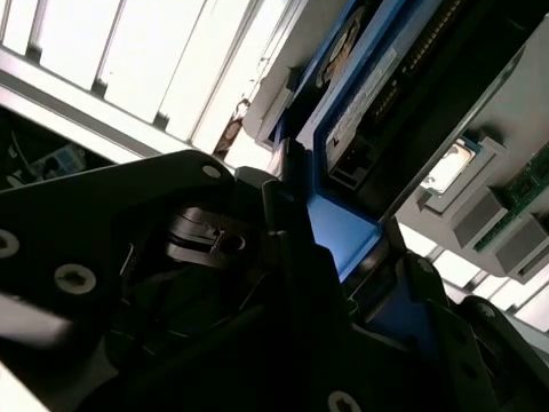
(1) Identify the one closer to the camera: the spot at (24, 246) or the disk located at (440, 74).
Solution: The spot at (24, 246)
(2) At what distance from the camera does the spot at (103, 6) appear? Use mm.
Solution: 251 mm
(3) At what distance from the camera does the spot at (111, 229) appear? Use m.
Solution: 0.081 m
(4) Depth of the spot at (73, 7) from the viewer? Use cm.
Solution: 25.3 cm
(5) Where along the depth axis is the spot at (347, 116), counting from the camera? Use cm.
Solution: 14.0 cm
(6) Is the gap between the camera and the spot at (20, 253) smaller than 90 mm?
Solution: Yep
